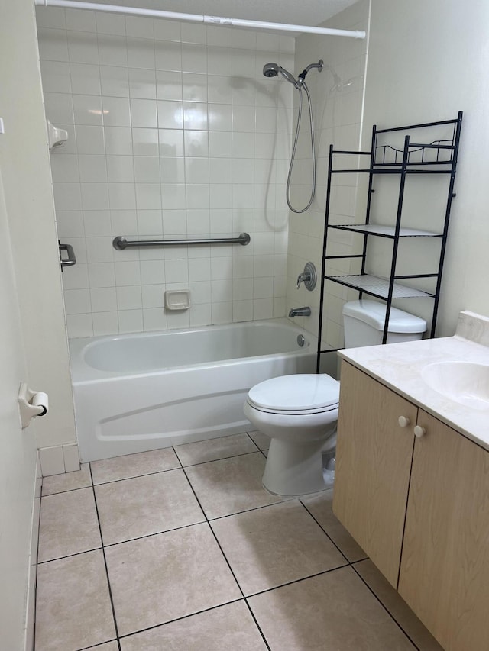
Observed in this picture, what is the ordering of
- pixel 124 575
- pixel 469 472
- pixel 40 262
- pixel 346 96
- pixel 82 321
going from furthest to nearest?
1. pixel 82 321
2. pixel 346 96
3. pixel 40 262
4. pixel 124 575
5. pixel 469 472

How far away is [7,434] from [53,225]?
3.20ft

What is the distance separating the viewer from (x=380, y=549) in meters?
1.46

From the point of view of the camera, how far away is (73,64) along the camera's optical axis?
248 centimetres

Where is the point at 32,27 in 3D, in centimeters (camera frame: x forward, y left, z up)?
(175, 78, 109)

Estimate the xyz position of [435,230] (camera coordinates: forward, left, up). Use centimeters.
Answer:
(190, -76, 38)

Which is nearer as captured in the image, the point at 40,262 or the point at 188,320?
the point at 40,262

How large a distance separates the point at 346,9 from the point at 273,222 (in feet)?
3.95

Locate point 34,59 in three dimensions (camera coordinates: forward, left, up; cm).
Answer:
(178, 78, 99)

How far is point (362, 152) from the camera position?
7.22ft

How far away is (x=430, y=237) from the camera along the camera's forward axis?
193 cm

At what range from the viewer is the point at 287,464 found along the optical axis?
6.73ft

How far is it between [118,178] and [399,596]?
2394 mm

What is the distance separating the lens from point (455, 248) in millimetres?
1822

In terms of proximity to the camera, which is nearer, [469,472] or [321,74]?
[469,472]

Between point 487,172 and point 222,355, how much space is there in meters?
1.93

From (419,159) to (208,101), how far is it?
54.1 inches

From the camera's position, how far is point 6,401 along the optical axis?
1340 mm

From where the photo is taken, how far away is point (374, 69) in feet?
7.18

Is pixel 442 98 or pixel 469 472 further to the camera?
pixel 442 98

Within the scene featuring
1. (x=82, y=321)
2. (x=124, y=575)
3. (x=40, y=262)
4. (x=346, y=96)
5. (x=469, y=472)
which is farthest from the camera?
(x=82, y=321)

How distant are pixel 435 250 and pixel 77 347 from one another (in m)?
1.93

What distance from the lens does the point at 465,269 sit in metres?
1.79
